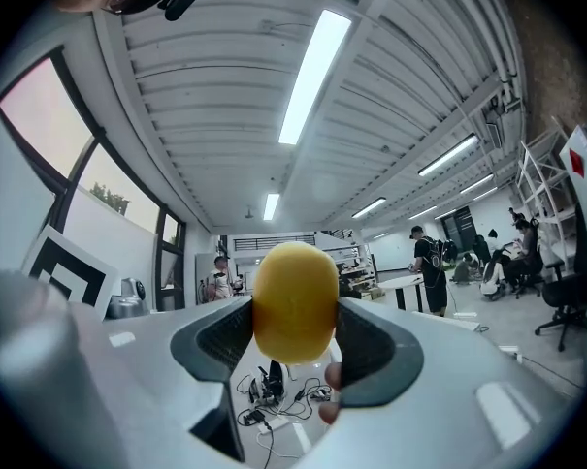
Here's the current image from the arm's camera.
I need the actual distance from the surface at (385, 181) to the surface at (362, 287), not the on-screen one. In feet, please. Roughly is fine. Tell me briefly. They're about 10 feet apart.
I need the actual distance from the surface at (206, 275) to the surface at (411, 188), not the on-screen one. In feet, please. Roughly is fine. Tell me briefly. They're about 17 feet apart.
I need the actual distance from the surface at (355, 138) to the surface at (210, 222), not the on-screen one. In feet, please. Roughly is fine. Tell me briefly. They're about 12 feet apart.
